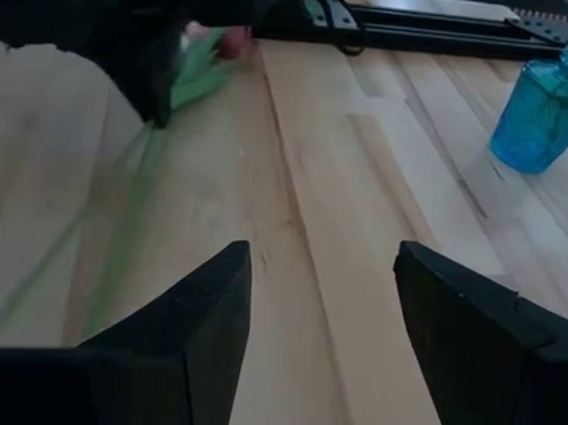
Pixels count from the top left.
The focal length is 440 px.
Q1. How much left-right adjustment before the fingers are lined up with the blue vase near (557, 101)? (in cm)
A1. 20 right

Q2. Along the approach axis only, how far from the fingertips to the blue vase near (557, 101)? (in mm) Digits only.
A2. 243

